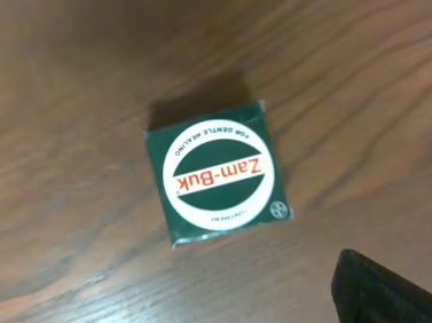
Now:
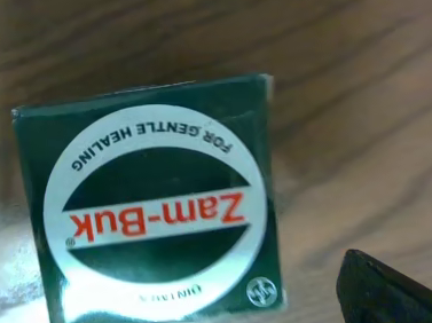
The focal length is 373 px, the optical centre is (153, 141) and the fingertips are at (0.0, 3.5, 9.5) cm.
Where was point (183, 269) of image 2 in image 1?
[235, 201]
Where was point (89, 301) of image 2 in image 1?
[189, 223]
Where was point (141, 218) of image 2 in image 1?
[210, 176]
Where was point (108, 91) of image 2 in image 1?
[186, 118]
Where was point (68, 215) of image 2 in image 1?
[175, 178]
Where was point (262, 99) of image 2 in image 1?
[260, 111]
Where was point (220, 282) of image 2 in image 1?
[255, 206]
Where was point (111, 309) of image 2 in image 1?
[201, 226]
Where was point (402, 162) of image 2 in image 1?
[352, 140]
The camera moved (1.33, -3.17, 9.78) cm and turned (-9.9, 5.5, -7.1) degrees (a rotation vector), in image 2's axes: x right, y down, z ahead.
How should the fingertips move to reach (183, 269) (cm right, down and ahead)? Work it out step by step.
Same point in image 1: (235, 201)
Lens distortion: small
Without the rotation = (235, 201) rotated by (9.9, -5.5, 7.1) degrees = (193, 143)
Shift in y = 143 − 269 = -126 px
Pixels from centre = 143 − 141 = 2 px
Depth = (focal length × move down − pixels from centre × move ahead) ÷ shift = (373 × (-3.17) − 2 × 9.78) ÷ (-126) = (-1182.41 − 19.56) ÷ (-126) = -1201.97 ÷ (-126) = 9.5 cm
Right of the camera = (x − centre x) × depth ÷ focal length = (183 − 153) × 9.5 ÷ 373 = 0.8 cm
Down from the camera = (y − centre y) × depth ÷ focal length = (269 − 141) × 9.5 ÷ 373 = 3.3 cm
From the fingertips = (right, down, depth) − fingertips = (0.8, 3.3, 9.5) − (0.0, 3.5, 9.5) = (0.8, -0.2, 0.0) cm
Would closing now pinch that exact spot? yes
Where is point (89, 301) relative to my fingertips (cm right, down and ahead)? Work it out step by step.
Same point in image 1: (189, 223)
Lens distortion: small
Without the rotation = (189, 223) rotated by (9.9, -5.5, 7.1) degrees = (146, 159)
Shift in y = 159 − 301 = -142 px
Pixels from centre = 159 − 141 = 18 px
Depth = (focal length × move down − pixels from centre × move ahead) ÷ shift = (373 × (-3.17) − 18 × 9.78) ÷ (-142) = (-1182.41 − 176.04) ÷ (-142) = -1358.45 ÷ (-142) = 9.6 cm
Right of the camera = (x − centre x) × depth ÷ focal length = (89 − 153) × 9.6 ÷ 373 = -1.6 cm
Down from the camera = (y − centre y) × depth ÷ focal length = (301 − 141) × 9.6 ÷ 373 = 4.1 cm
From the fingertips = (right, down, depth) − fingertips = (-1.6, 4.1, 9.6) − (0.0, 3.5, 9.5) = (-1.6, 0.6, 0.1) cm
Would closing now pinch that exact spot? yes
